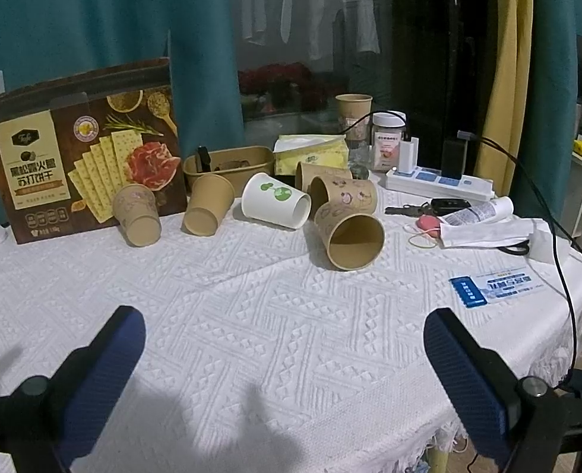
distance from the surface at (209, 179) to the surface at (17, 116) is roughly 34 cm
distance from the surface at (348, 344) to the surface at (232, 399) is roughly 12 cm
distance from the surface at (400, 408) to the surface at (225, 161) is roughly 57 cm
Seen from the camera, the surface at (17, 116) lies at a depth of 43 cm.
Between the surface at (225, 161) and the surface at (400, 408), the one lying at greater depth is the surface at (225, 161).
Relative to the camera, the surface at (348, 344) sits at a depth of 34 cm.
Out of the surface at (391, 380) and the surface at (209, 179), closest to the camera is the surface at (391, 380).
From the viewpoint of this photo, the surface at (232, 399) is 29 cm away.
